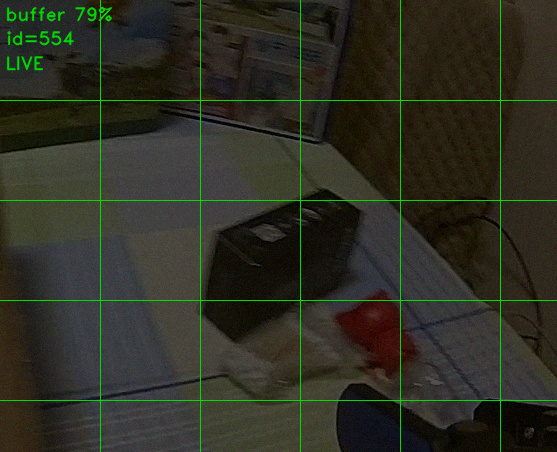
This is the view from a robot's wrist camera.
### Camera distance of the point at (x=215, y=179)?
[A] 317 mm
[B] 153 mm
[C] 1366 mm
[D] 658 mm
D

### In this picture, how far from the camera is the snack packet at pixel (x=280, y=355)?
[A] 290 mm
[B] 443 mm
B

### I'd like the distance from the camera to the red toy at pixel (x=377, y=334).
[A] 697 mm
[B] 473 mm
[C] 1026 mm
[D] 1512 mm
B

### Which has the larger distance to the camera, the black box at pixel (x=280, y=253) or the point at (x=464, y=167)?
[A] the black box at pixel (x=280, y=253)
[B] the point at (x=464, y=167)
B

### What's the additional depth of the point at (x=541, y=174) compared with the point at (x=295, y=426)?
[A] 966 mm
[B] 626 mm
B

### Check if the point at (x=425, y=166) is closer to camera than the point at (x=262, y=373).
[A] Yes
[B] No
B

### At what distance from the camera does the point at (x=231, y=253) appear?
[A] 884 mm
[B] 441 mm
B

